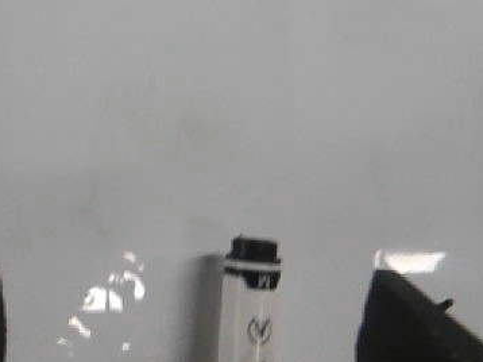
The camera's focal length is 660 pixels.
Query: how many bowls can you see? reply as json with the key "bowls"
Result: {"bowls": 0}
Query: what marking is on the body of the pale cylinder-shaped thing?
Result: a dark v-like logo
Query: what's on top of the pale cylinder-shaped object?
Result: a black cap
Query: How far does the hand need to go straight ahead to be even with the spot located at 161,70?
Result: approximately 3.5 in
